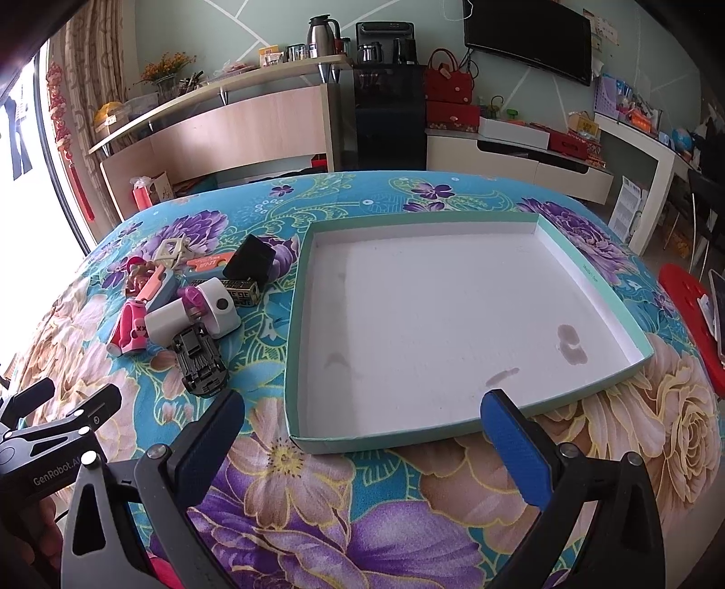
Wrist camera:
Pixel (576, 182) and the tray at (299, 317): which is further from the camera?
pixel (576, 182)
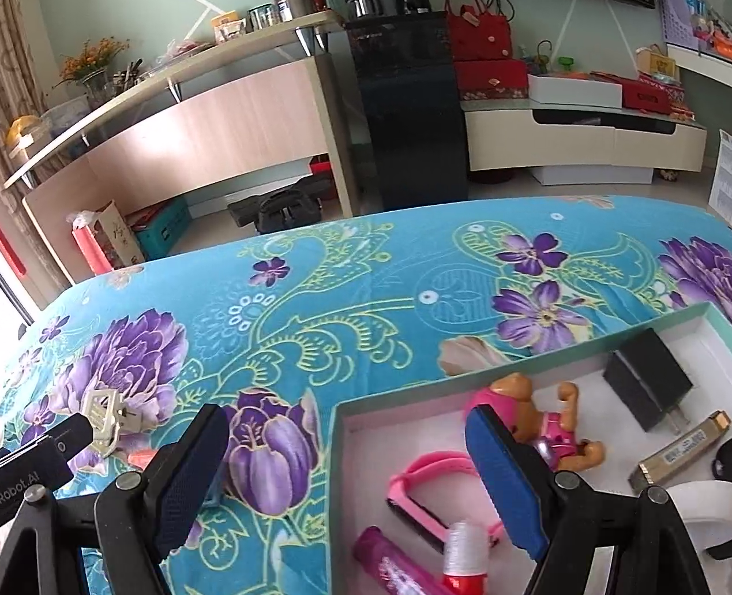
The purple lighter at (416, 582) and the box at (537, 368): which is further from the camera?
box
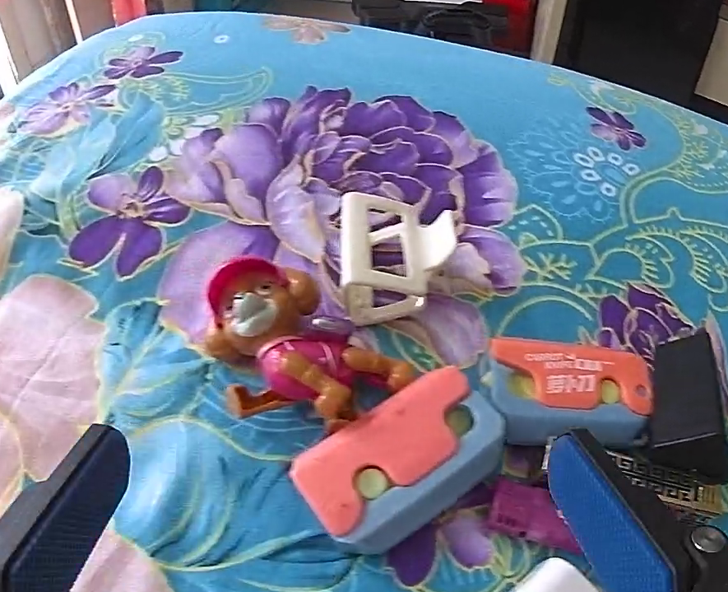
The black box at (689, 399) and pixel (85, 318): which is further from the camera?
pixel (85, 318)
